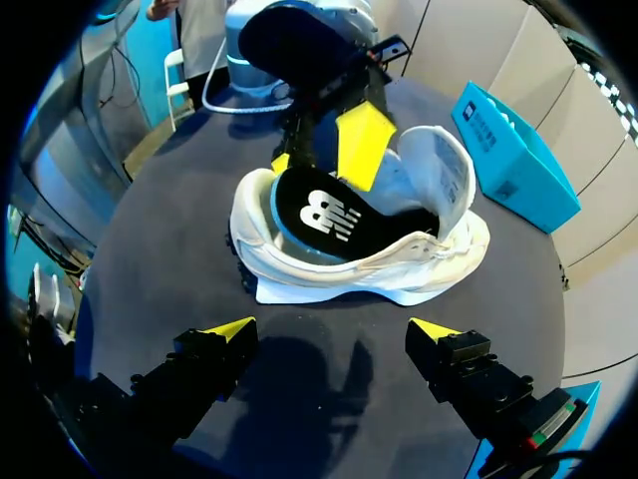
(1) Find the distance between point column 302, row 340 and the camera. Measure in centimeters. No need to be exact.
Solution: about 19 cm
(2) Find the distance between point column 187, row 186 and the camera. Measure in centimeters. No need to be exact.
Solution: about 24 cm
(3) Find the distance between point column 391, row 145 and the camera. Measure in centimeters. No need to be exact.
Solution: about 34 cm
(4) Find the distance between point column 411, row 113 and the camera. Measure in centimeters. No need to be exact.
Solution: about 42 cm
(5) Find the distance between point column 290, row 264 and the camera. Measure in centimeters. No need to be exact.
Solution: about 13 cm
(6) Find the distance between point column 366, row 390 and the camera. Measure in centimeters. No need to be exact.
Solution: about 17 cm
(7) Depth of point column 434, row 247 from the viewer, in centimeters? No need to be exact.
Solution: about 13 cm
